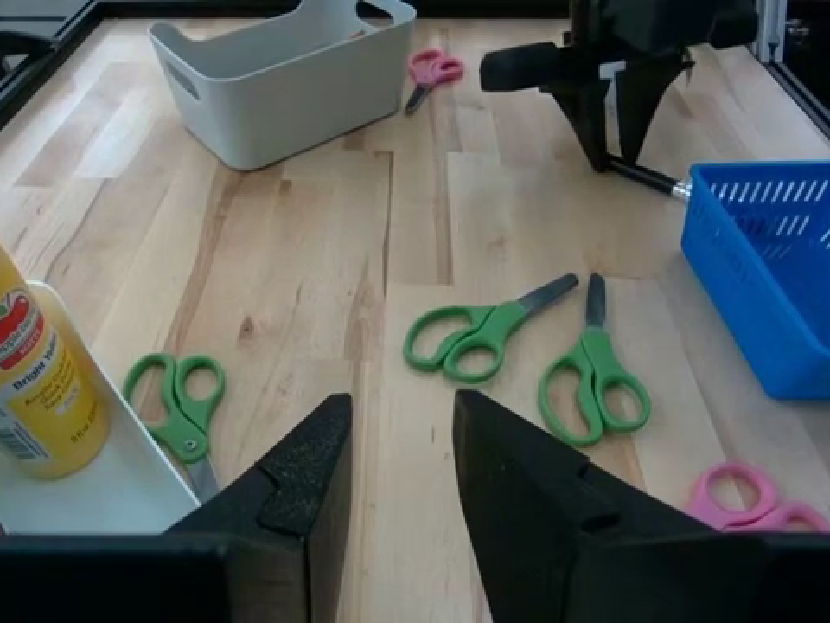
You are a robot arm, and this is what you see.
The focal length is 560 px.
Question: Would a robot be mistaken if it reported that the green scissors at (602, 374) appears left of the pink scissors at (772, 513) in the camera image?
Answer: No.

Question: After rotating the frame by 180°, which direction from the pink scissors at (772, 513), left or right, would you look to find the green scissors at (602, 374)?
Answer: Right.

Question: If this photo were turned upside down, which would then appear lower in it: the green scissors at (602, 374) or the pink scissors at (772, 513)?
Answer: The green scissors.

